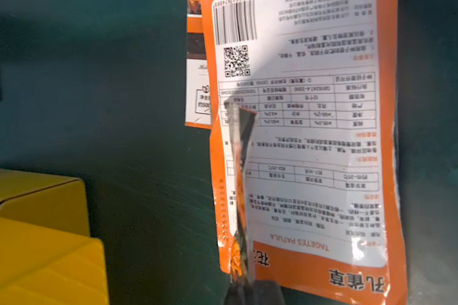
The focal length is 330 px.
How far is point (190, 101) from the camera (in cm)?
22.9
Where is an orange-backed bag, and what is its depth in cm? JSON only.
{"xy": [299, 18], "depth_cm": 16.9}
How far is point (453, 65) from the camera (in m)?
0.15
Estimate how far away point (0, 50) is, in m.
0.37
